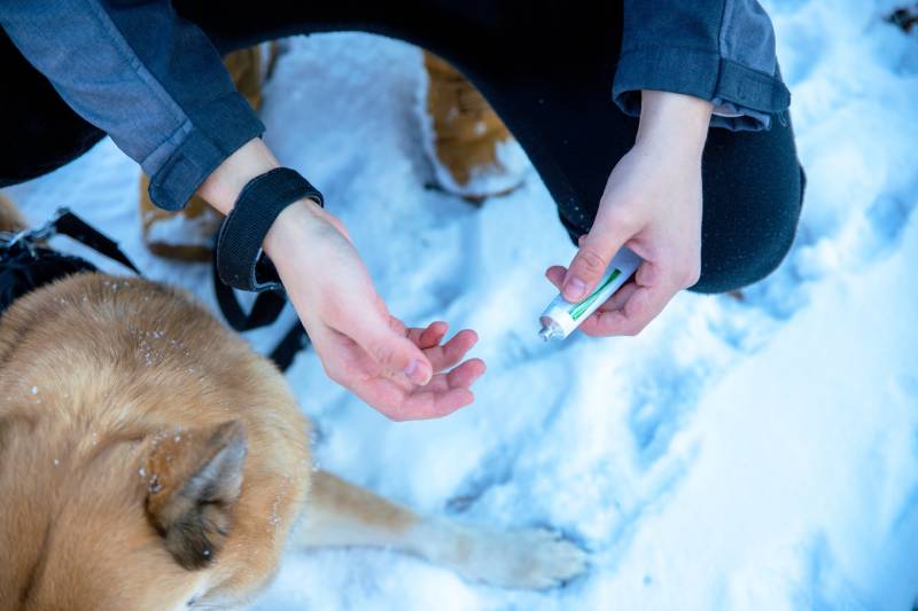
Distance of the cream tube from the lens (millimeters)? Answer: 525
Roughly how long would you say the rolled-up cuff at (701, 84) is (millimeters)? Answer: 101
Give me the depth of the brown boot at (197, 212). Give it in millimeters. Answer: 830
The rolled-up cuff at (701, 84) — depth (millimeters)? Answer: 529
